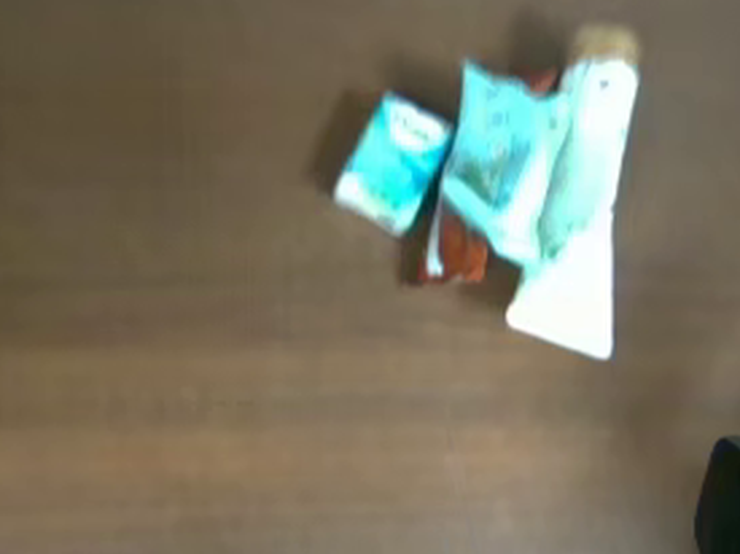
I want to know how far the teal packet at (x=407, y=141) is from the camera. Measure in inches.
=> around 22.3 in
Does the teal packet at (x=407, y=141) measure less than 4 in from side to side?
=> yes
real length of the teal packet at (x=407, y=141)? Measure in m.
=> around 0.079 m
